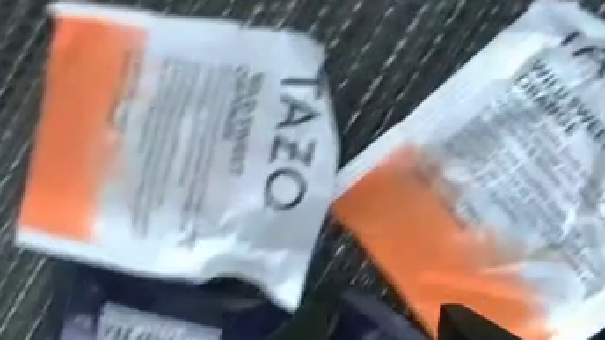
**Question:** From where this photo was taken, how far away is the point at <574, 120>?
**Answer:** Looks like 12.3cm.

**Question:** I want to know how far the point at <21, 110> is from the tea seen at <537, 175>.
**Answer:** My estimate is 14.1cm.

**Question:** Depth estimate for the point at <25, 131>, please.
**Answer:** It's roughly 17.0cm from the lens.

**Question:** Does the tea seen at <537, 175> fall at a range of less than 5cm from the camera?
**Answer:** no

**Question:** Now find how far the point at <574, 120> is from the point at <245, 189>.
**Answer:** It's about 8.0cm.

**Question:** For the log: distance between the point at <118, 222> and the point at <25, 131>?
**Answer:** Close to 4.1cm.

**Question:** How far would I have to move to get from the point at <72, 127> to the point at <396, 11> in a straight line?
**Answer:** Straight line: 9.3cm.

